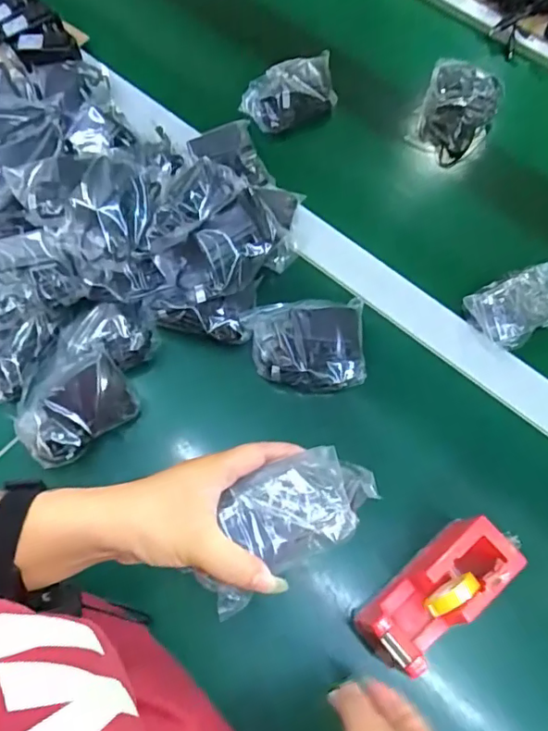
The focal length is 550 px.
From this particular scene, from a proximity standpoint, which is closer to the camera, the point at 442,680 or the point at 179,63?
the point at 442,680

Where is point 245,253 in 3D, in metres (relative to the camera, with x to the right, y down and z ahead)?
(-0.028, -0.113, 0.549)

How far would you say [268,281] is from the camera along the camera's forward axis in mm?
608

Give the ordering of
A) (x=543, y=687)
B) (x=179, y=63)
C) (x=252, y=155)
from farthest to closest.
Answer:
1. (x=179, y=63)
2. (x=252, y=155)
3. (x=543, y=687)

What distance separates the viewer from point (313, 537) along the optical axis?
327mm

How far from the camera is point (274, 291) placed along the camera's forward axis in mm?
613

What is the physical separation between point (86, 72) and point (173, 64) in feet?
3.098

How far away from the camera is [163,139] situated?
61.7 cm

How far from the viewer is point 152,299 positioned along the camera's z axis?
1.849 feet

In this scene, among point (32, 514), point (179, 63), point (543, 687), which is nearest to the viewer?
point (32, 514)

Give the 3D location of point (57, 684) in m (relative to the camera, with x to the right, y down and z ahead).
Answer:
(-0.077, 0.114, 0.197)

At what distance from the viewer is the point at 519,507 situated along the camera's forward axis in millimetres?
556

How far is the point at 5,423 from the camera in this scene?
23.94 inches

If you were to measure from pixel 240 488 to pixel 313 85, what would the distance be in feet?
1.756

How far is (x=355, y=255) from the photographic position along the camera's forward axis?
61.9 centimetres

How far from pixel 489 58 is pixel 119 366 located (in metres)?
0.637

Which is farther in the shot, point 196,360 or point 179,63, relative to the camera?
point 179,63

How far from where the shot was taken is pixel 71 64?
675mm

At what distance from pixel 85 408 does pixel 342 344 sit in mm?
252

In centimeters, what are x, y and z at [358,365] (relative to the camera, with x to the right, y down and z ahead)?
(8.4, 0.0, 54.5)

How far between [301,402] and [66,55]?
51.4cm

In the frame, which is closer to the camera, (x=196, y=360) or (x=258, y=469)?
(x=258, y=469)

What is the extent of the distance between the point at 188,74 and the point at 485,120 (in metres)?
1.109
